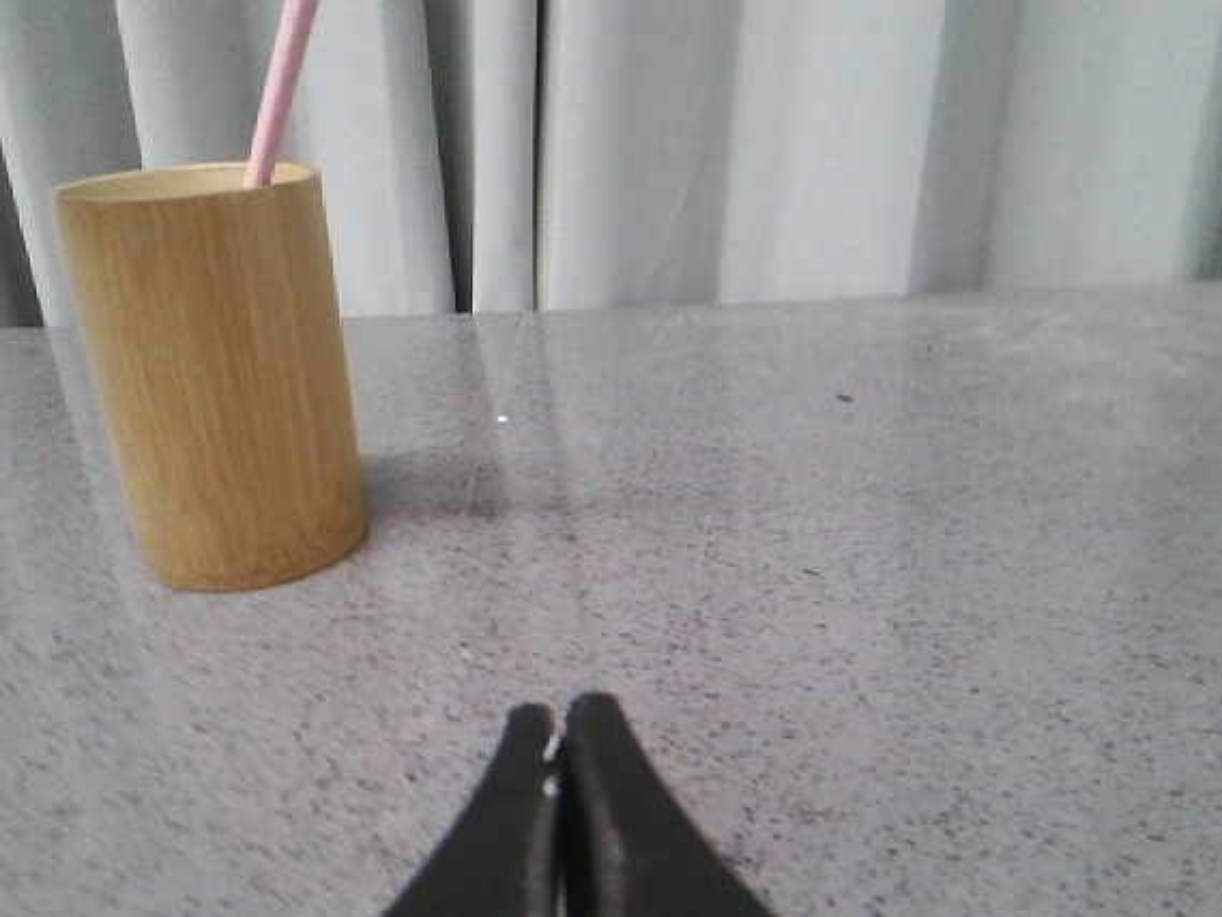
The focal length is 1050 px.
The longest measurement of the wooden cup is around 14.6 centimeters.
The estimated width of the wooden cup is 7.6 centimeters.
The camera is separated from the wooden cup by 30.9 centimeters.
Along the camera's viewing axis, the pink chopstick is 30.1 centimeters out.
